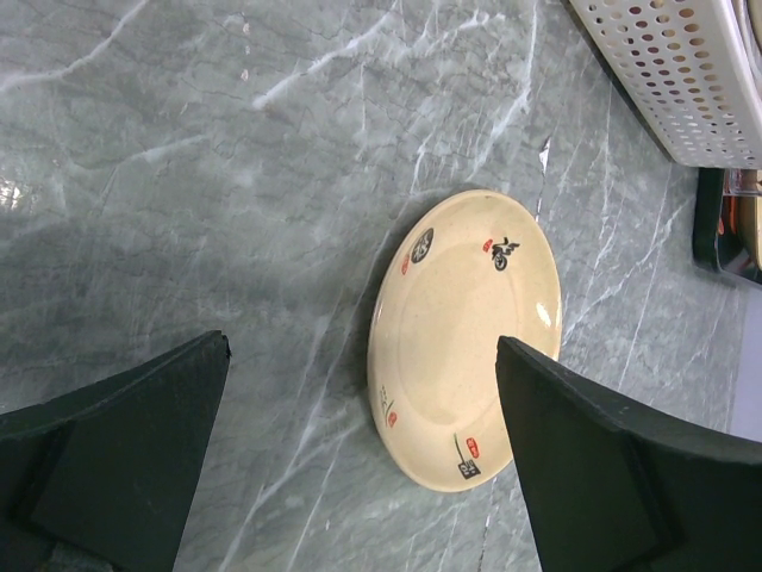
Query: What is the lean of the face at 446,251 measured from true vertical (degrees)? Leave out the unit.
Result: 84
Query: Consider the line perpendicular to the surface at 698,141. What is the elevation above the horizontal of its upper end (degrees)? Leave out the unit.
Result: 15
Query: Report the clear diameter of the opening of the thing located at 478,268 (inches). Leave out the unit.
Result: 5
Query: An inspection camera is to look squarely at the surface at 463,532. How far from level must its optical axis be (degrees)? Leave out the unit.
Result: 90
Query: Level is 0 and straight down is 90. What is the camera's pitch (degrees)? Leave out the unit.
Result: 49
